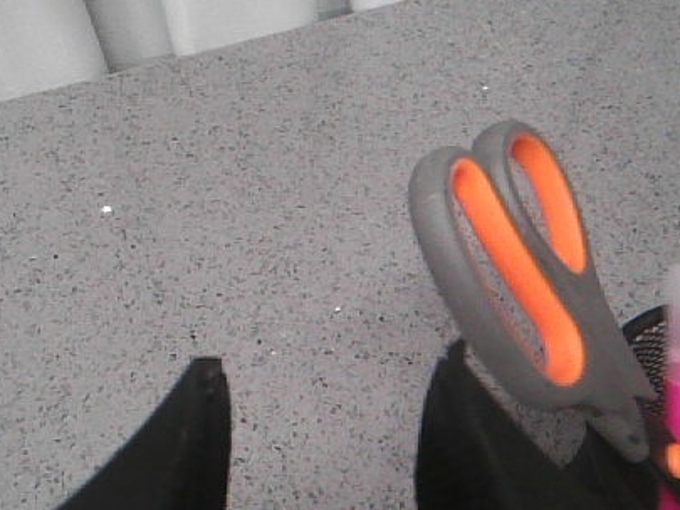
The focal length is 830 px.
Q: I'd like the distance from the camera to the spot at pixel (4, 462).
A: around 33.2 centimetres
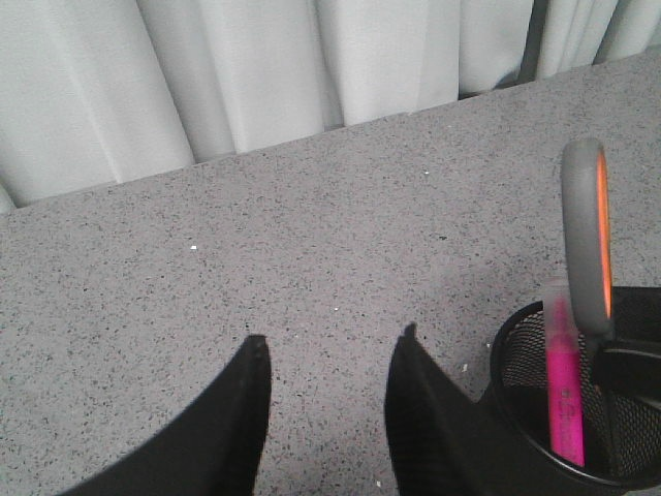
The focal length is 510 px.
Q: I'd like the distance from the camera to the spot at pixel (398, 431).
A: around 11.5 centimetres
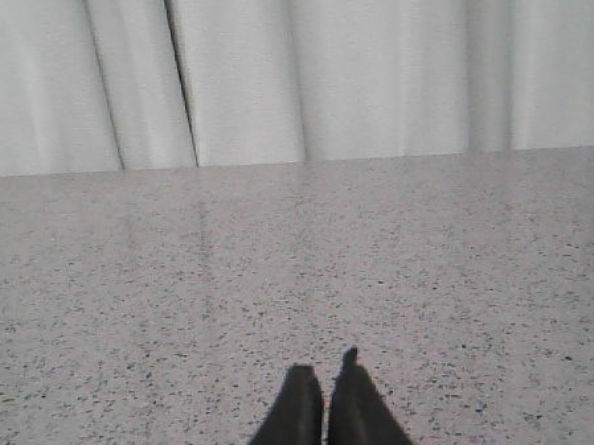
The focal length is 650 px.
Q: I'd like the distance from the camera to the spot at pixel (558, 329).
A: around 31.2 centimetres
